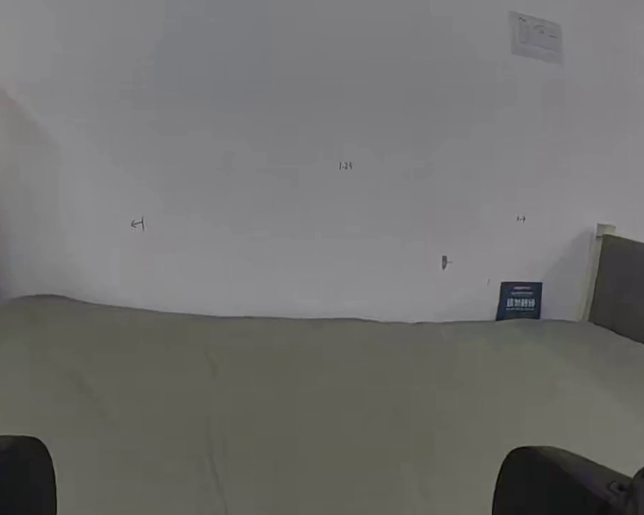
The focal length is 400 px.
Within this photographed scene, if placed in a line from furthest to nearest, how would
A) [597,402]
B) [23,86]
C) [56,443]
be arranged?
[23,86] > [597,402] > [56,443]

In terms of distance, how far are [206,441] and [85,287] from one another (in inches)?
35.21

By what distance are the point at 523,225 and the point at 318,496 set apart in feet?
3.66

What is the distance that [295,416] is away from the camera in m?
0.66

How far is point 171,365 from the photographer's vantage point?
792 mm

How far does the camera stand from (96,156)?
1.11 m

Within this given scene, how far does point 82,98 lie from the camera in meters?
1.06

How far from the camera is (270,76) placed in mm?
1101

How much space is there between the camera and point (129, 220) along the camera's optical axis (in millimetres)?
1153

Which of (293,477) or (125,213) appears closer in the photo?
(293,477)

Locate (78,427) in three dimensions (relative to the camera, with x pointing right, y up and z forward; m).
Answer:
(-0.387, -0.278, 0.526)

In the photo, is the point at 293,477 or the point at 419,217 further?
the point at 419,217

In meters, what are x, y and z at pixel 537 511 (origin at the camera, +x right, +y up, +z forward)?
(0.048, -0.053, 0.067)

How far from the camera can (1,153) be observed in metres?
1.07

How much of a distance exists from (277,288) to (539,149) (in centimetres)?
99.0

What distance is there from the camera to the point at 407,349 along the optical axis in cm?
98.0

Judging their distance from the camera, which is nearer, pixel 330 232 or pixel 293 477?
pixel 293 477

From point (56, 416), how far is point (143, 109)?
0.92m

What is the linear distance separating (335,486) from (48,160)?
1.28m

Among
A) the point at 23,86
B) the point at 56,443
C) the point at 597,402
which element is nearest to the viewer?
the point at 56,443

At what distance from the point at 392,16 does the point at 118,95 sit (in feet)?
2.92

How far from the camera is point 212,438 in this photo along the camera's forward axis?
1.859ft

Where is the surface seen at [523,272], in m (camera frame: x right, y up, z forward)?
(0.698, -0.052, 1.276)
